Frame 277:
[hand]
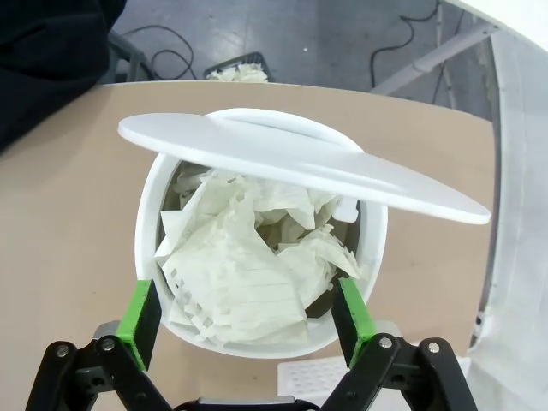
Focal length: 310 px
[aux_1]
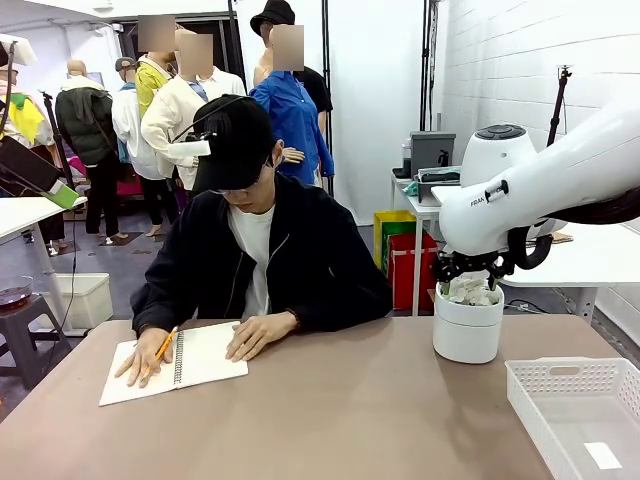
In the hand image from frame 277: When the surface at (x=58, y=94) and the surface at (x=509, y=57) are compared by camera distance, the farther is the surface at (x=509, y=57).
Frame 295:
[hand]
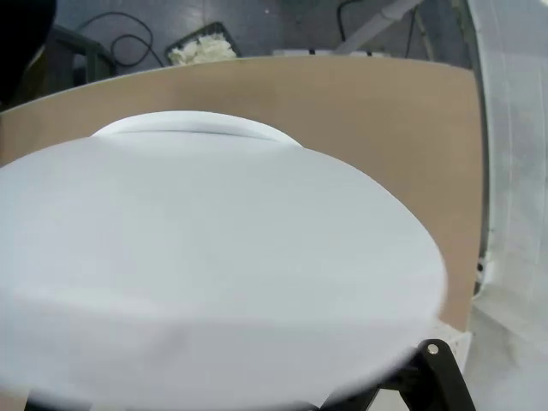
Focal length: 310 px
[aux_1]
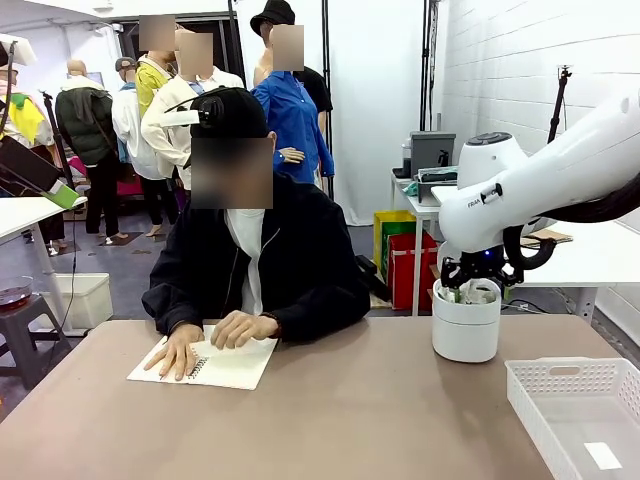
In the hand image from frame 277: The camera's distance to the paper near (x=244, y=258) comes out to one hundred thirty-four millimetres.
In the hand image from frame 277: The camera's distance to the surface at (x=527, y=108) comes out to one thousand fifty-five millimetres.
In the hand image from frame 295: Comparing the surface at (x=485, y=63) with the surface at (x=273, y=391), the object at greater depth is the surface at (x=485, y=63).
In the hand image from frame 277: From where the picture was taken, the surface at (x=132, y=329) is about ninety-seven millimetres away.
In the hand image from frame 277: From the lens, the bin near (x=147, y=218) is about one hundred forty-two millimetres away.
